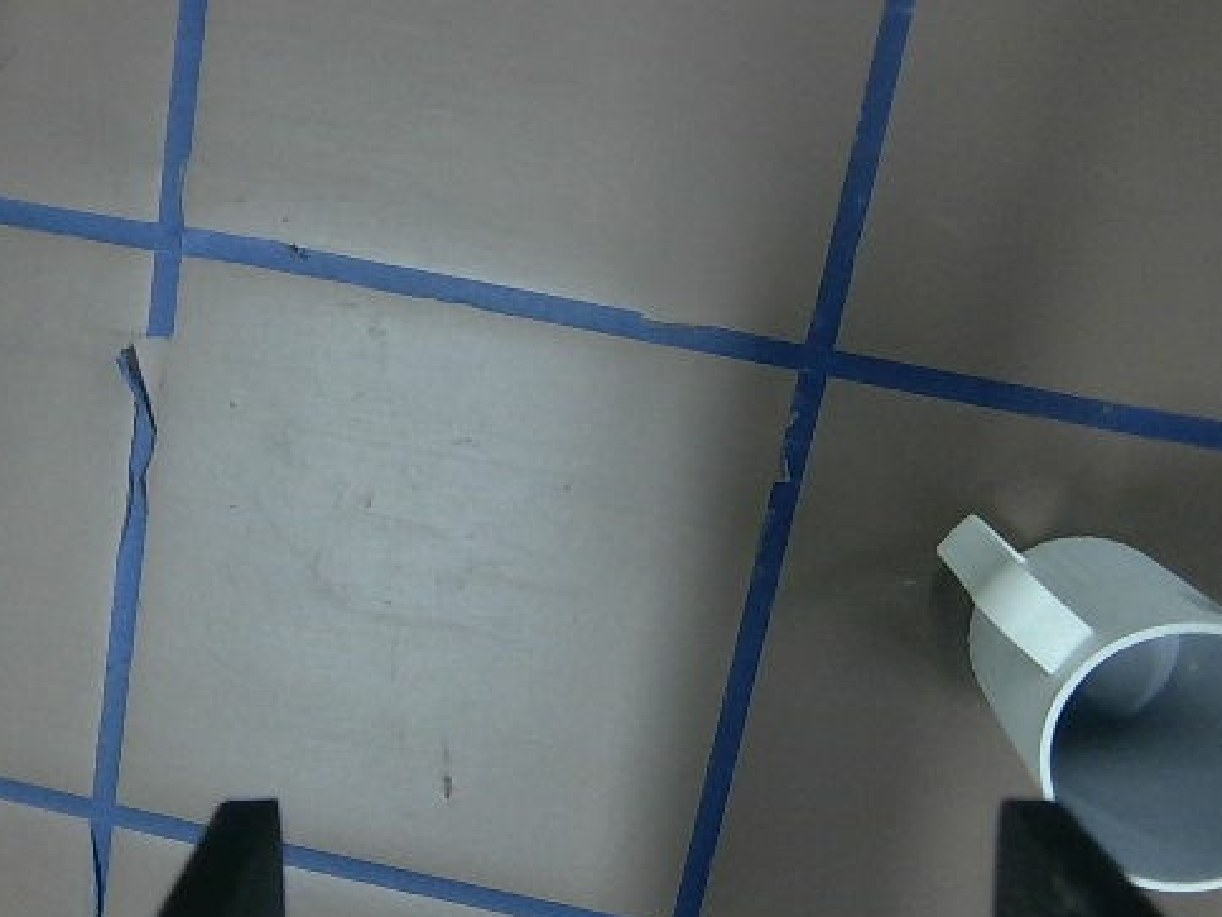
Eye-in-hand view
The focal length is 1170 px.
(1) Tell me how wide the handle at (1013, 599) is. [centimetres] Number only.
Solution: 1.9
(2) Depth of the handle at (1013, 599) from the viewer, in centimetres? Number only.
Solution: 34.8
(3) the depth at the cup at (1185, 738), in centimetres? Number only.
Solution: 39.7
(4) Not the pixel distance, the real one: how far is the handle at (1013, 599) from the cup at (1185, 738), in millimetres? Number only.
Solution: 108
